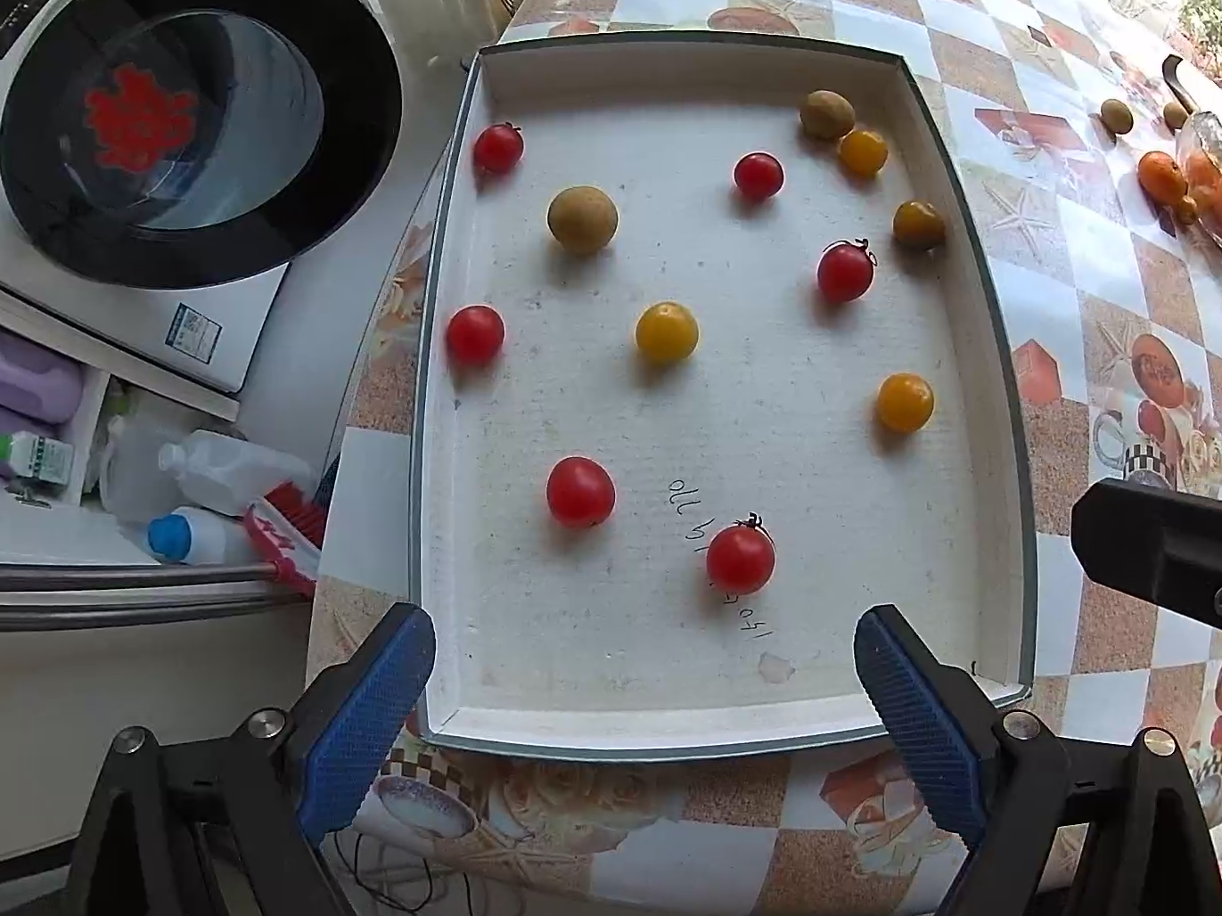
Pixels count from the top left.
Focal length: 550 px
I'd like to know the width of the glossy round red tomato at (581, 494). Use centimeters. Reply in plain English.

It's about 2.2 cm across.

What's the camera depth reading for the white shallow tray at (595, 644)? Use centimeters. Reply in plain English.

Maybe 18.4 cm.

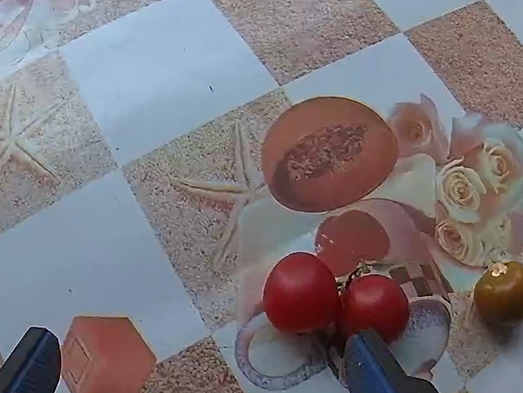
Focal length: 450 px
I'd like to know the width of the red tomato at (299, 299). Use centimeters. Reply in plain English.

It's about 2.2 cm across.

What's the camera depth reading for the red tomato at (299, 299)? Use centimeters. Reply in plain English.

Maybe 12.2 cm.

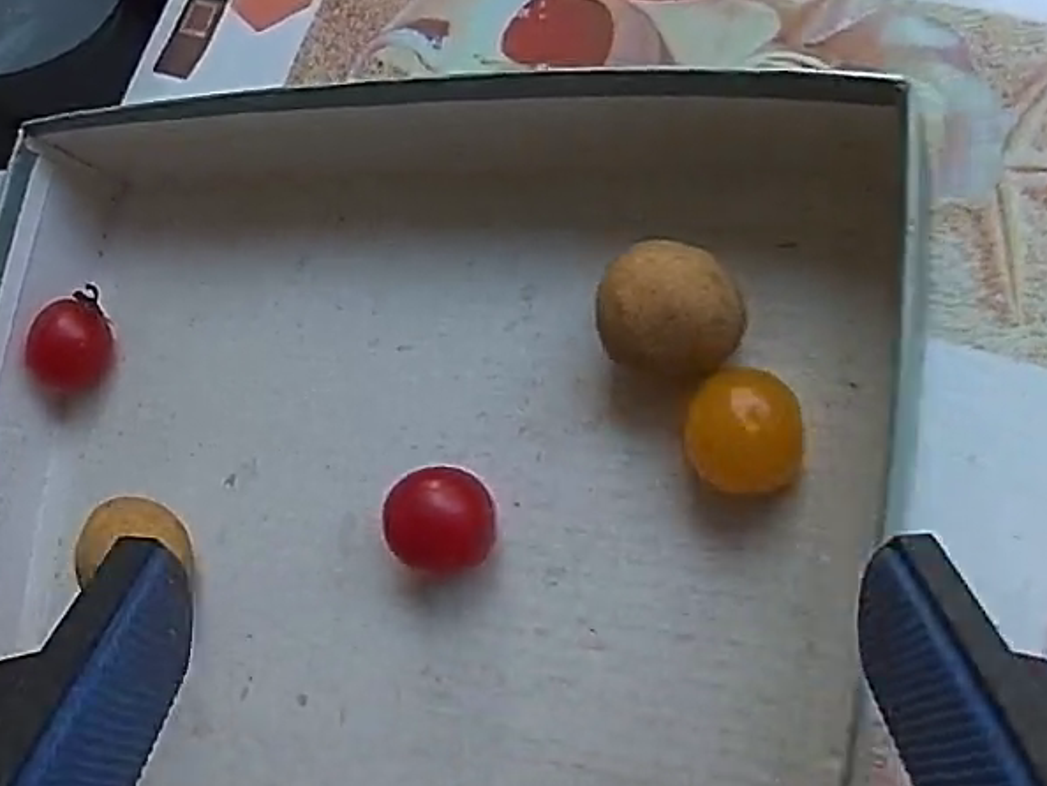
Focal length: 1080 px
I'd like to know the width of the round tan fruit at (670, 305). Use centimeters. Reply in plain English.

It's about 2.5 cm across.

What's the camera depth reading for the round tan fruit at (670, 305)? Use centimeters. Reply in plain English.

Maybe 17.5 cm.

